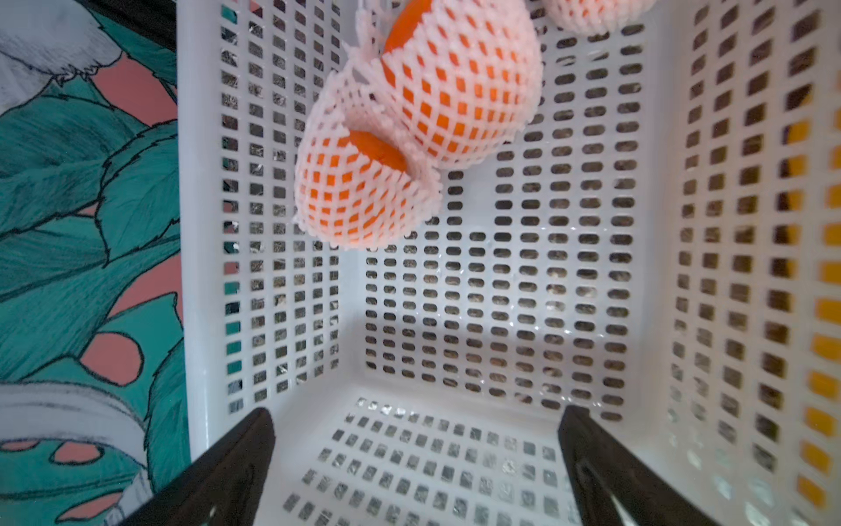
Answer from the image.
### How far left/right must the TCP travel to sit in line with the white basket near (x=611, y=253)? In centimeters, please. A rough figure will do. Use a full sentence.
Lining my fingers up with the white basket near (x=611, y=253) takes a sideways move of 11 centimeters right.

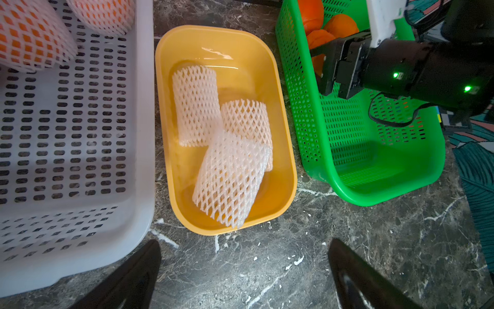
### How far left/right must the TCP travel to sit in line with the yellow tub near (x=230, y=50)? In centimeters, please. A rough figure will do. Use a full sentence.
Lining my fingers up with the yellow tub near (x=230, y=50) takes a sideways move of 2 centimeters left.

